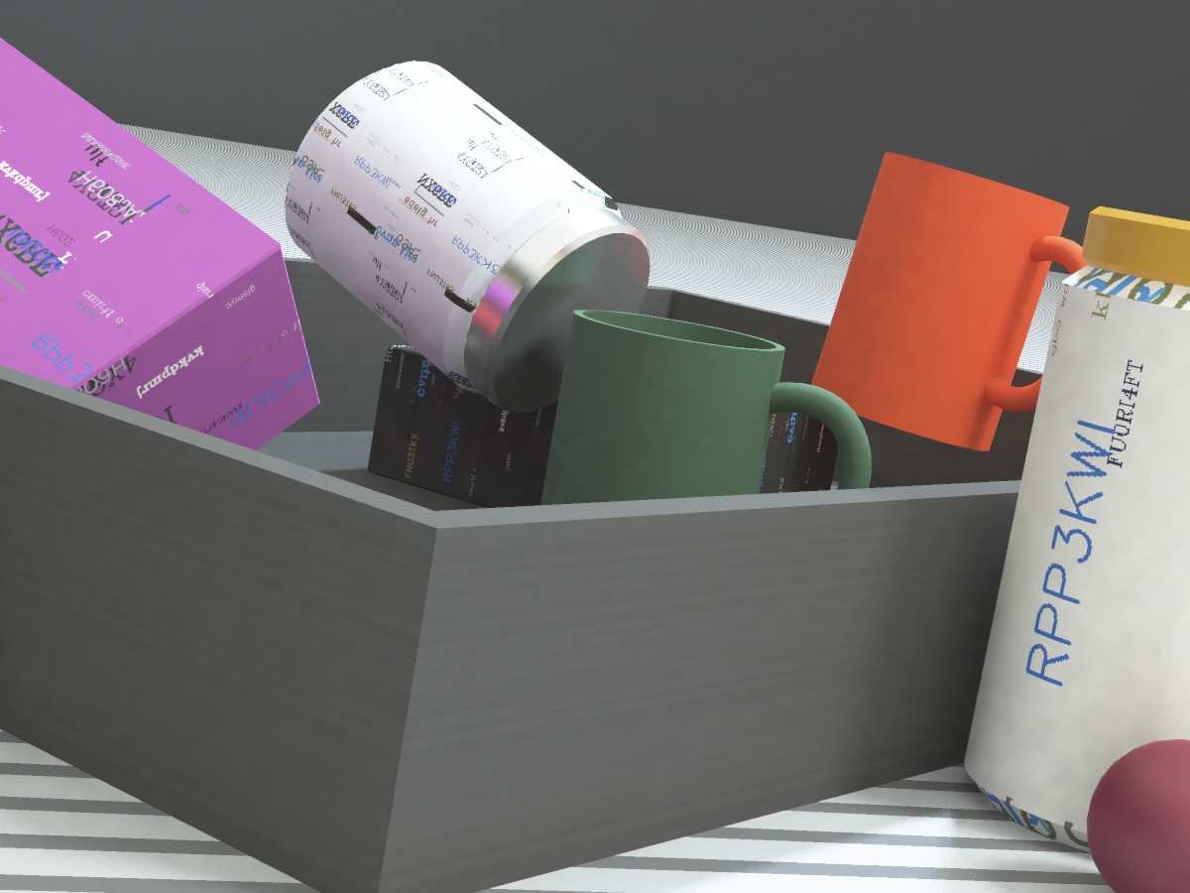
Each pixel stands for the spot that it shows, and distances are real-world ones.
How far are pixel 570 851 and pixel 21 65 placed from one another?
0.300 meters

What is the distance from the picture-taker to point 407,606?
0.391 meters

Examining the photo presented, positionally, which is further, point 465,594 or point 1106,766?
point 1106,766

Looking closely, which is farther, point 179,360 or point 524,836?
point 179,360

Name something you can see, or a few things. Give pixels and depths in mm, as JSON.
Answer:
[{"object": "mug", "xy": [942, 302], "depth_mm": 845}]

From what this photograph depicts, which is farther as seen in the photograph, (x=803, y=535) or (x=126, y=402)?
(x=126, y=402)

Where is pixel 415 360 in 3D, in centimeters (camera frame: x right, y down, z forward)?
(-6.9, -3.3, 82.0)

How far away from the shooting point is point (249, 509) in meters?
0.417

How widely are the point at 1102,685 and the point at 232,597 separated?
21.1cm

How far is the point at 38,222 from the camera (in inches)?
22.25

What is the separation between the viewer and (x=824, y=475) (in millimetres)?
902

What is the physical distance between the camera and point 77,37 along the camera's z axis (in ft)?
12.779

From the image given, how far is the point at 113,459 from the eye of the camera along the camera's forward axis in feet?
1.451

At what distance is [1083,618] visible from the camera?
1.664 ft

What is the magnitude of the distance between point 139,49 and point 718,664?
365.9 cm

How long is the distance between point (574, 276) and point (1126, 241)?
0.264 m

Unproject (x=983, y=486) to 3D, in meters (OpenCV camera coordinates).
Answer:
(0.102, 0.011, 0.563)

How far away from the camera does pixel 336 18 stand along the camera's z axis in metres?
4.050
